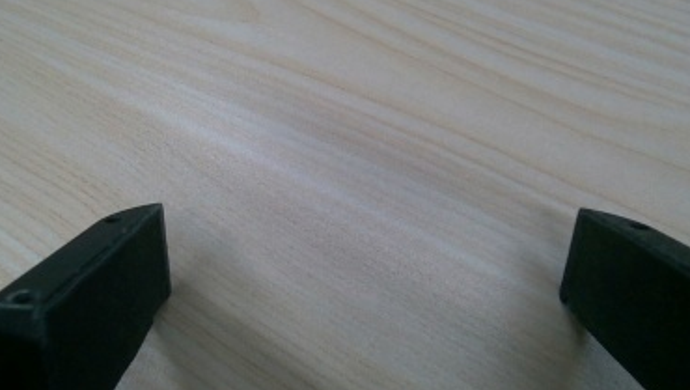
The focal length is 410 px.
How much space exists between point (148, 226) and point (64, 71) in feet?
0.284

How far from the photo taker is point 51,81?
0.396 ft

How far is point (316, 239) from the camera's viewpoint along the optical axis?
102 millimetres

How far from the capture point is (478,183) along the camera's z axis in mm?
112

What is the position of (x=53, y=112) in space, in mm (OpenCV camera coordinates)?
(-87, -24, 115)

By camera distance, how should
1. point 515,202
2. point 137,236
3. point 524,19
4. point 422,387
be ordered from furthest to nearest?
point 524,19 > point 515,202 > point 422,387 > point 137,236

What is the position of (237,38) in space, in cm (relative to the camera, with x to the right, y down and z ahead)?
(-3.6, -5.2, 13.2)

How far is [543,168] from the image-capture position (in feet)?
0.376

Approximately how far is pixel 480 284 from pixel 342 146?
0.051 metres

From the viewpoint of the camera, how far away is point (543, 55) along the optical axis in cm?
13.4

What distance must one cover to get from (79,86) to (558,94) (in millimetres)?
148

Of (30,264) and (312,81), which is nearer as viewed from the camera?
(30,264)

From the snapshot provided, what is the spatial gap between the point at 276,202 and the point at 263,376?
4.2 cm

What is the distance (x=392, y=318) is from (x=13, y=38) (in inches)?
5.89

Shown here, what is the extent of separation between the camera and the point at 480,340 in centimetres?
9.3

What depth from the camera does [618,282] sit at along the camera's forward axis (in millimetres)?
73

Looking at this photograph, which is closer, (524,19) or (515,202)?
(515,202)

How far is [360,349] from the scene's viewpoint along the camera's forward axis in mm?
91

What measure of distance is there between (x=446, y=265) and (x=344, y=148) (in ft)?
0.137

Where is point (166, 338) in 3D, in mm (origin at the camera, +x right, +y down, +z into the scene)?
(-40, 32, 90)

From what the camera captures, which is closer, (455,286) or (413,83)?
(455,286)

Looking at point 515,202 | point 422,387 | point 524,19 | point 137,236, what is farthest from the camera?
point 524,19

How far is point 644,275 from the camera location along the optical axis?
69mm
